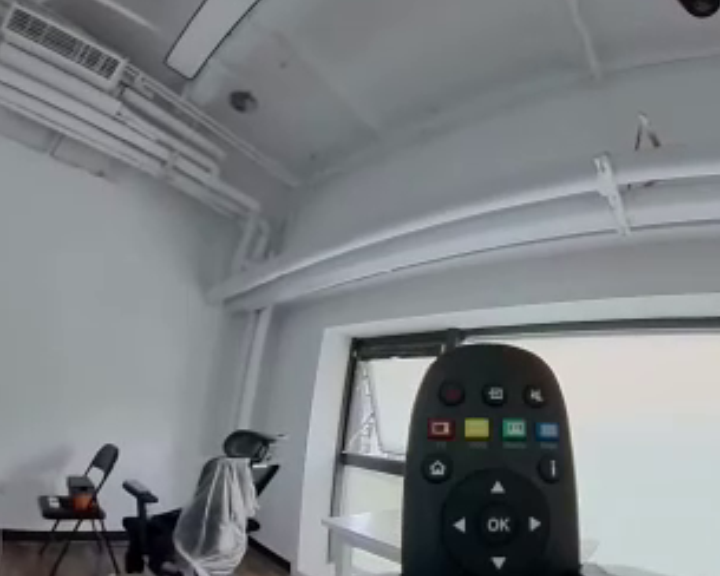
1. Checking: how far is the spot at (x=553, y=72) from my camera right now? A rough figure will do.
Approx. 187 cm
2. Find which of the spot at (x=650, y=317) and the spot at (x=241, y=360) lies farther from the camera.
The spot at (x=241, y=360)
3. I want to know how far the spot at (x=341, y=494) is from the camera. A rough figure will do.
Approx. 234 cm
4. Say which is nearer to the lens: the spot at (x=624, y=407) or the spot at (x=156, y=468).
The spot at (x=624, y=407)
